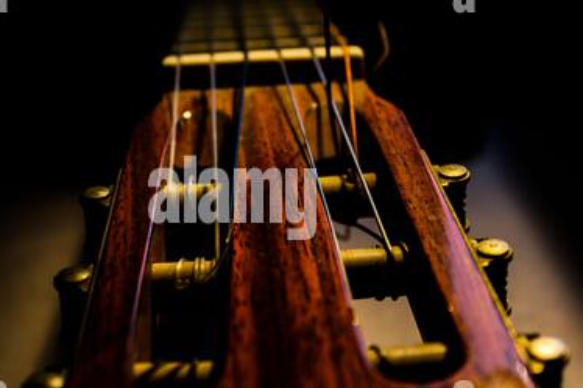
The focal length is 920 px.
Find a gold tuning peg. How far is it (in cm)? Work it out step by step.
Pixel: (72, 303)
Endpoints: (67, 360), (77, 265)
Size in pixels = √((77 − 67)² + (360 − 265)²) = 96 px
Physical size ≈ 1.9 cm
Distance = focal length × physical size / size in pixels = 920 × 1.9 / 96 = 18.2 cm
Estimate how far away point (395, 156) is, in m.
0.212
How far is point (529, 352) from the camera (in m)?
0.162
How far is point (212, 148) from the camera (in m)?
0.232
